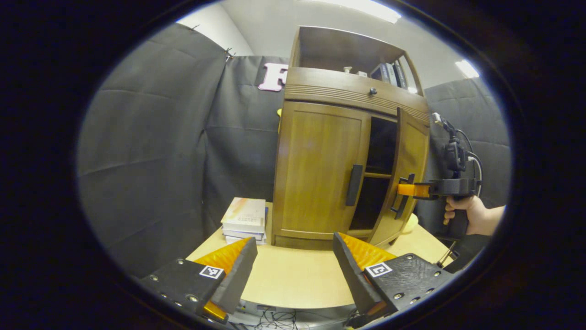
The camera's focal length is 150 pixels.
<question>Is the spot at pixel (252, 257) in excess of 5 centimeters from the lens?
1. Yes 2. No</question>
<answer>1.</answer>
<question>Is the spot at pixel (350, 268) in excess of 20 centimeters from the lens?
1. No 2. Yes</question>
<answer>1.</answer>
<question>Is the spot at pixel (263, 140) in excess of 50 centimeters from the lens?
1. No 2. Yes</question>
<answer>2.</answer>
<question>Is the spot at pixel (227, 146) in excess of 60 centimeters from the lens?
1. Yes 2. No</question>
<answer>1.</answer>
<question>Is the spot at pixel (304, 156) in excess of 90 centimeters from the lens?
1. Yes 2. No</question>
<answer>2.</answer>
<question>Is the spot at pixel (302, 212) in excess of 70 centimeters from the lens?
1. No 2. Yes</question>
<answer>1.</answer>
